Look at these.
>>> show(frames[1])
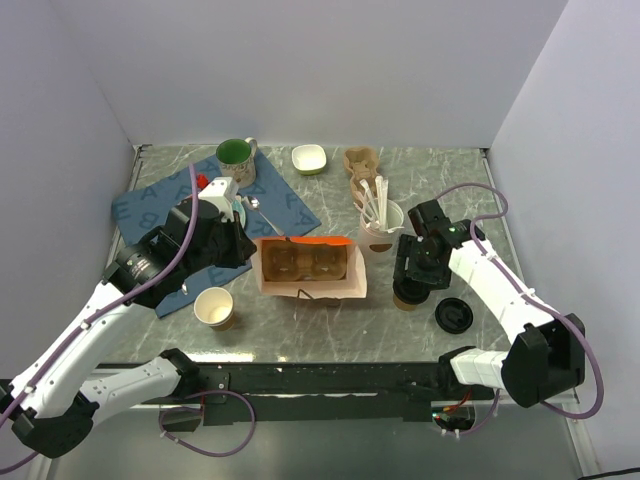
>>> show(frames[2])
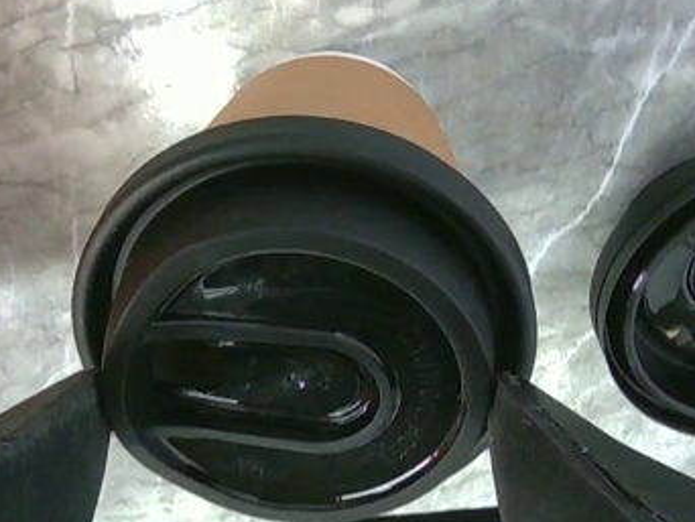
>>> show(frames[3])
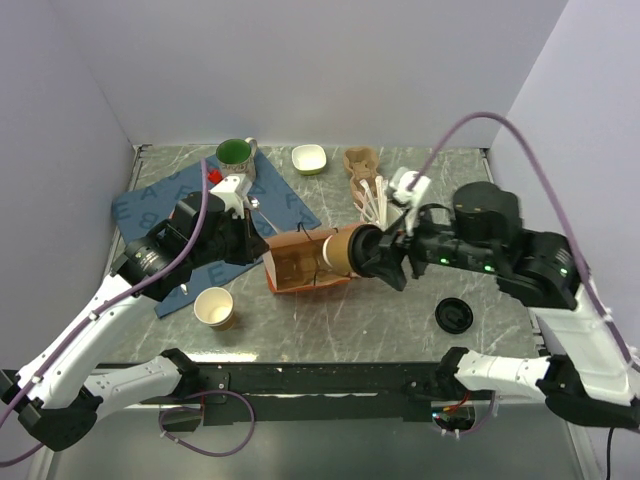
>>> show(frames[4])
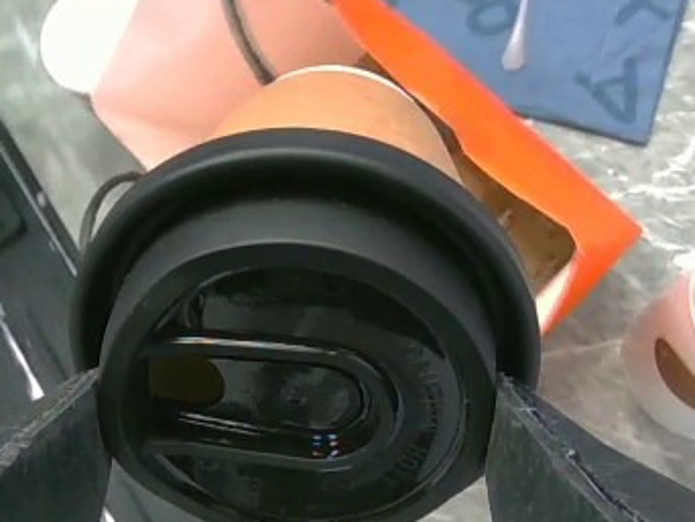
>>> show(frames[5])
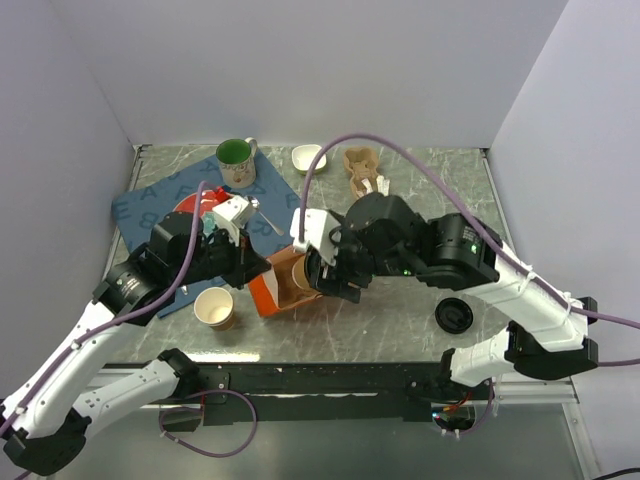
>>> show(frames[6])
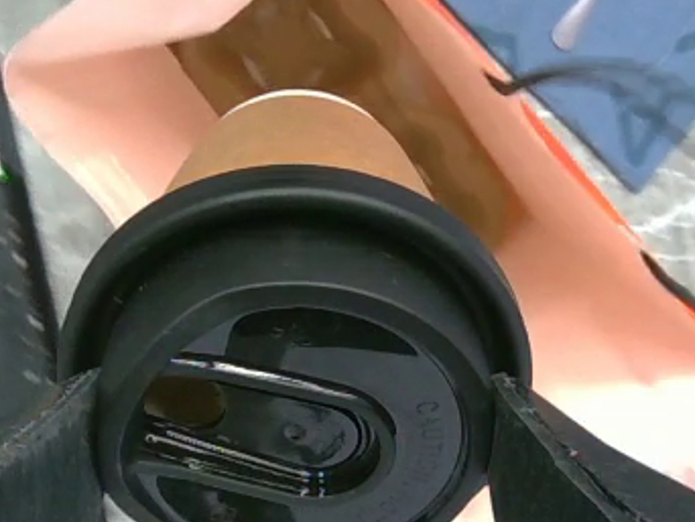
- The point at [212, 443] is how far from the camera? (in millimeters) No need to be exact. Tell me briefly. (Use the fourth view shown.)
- 140 mm.
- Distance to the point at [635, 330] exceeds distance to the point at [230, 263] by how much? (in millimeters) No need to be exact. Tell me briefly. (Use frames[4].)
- The point at [635, 330] sits 404 mm further back.
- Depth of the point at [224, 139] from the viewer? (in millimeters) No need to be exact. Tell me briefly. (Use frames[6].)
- It's about 181 mm away.
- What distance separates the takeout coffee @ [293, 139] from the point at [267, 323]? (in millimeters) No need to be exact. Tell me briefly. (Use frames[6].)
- 52 mm or so.
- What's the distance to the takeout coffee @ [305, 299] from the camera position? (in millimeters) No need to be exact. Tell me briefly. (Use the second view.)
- It's roughly 136 mm from the lens.
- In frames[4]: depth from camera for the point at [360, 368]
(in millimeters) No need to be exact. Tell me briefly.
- Its depth is about 133 mm.
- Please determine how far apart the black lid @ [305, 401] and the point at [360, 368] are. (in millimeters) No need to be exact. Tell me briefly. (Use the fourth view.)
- That's roughly 14 mm.
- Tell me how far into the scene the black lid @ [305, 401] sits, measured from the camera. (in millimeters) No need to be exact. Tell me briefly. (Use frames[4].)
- Roughly 140 mm.
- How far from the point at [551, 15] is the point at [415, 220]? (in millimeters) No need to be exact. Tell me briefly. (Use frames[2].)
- It comes to 103 mm.
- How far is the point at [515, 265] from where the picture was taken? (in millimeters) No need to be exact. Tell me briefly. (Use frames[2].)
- Its depth is about 139 mm.
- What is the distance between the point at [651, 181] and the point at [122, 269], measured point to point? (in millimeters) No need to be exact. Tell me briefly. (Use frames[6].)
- ~510 mm
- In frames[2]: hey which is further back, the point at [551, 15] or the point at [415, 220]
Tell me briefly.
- The point at [551, 15], it's more distant.
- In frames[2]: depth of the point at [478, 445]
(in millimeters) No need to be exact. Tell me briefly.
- That's 149 mm.
